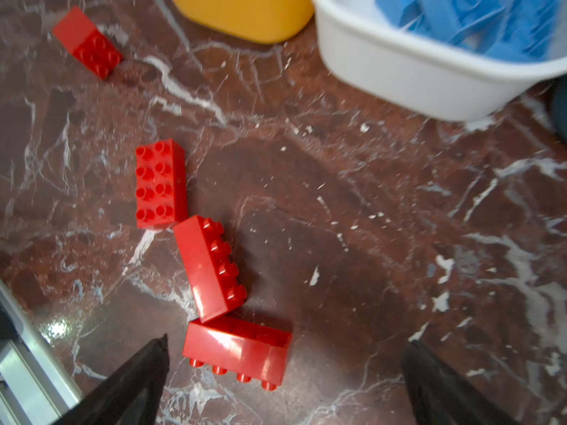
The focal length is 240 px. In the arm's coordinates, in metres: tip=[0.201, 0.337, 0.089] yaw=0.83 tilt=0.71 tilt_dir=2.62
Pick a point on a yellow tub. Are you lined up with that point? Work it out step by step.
Yellow tub: at (260, 21)
Going straight down, the gripper lands at: (299, 315)
Error right in the picture ≈ -0.022 m
Error up in the picture ≈ 0.203 m
Picture right, in the arm's axes = (cos(yaw), sin(yaw)) = (cos(0.83), sin(0.83)) = (0.675, 0.738)
Picture up, in the arm's axes = (-sin(yaw), cos(yaw)) = (-0.738, 0.675)
Move = error right × picture right + error up × picture up = -0.022 × (0.675, 0.738) + 0.203 × (-0.738, 0.675) = (-0.165, 0.121) m
New position = tip + move = (0.201, 0.337) + (-0.165, 0.121) = (0.036, 0.458) m
Distance to move = √((-0.165)² + 0.121²) = 0.205 m
Lined up (within 0.02 m)? 0.205 ≥ 0.02, so no
